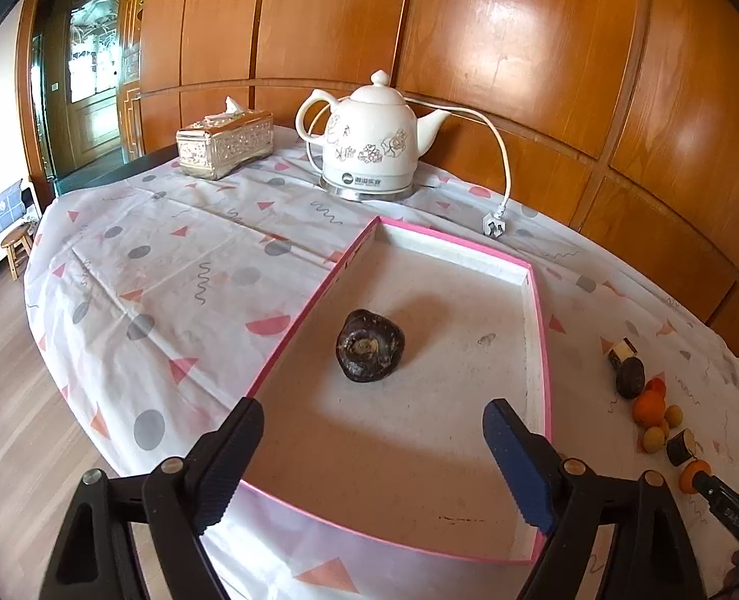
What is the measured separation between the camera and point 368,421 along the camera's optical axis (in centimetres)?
19.2

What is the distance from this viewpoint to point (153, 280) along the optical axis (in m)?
0.271

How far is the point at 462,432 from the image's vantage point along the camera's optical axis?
0.192 m

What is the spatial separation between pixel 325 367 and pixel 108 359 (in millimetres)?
192

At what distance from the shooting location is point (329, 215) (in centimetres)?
39.5

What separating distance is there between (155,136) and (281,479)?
4.272ft

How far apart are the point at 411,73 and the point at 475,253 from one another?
0.366 m

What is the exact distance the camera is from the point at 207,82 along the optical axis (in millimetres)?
639

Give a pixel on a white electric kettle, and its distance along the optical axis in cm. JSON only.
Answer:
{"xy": [369, 138], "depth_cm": 38.4}

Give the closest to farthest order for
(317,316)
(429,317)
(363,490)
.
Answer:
1. (363,490)
2. (317,316)
3. (429,317)

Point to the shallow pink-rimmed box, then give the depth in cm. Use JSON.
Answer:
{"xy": [540, 326], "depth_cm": 24.3}

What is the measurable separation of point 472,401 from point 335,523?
5.27 inches

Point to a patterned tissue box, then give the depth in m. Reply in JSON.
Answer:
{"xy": [224, 143], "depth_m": 0.453}

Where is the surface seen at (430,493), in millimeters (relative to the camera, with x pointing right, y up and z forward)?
(37, -116, 159)

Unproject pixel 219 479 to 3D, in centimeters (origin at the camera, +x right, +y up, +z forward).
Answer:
(-4.2, -5.0, 7.0)

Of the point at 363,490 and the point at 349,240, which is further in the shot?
the point at 349,240

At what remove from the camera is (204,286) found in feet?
0.897

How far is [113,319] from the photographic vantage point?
0.221 m

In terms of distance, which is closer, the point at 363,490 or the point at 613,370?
the point at 363,490

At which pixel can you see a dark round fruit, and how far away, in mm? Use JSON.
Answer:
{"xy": [369, 346], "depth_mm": 207}

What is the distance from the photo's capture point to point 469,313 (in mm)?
282
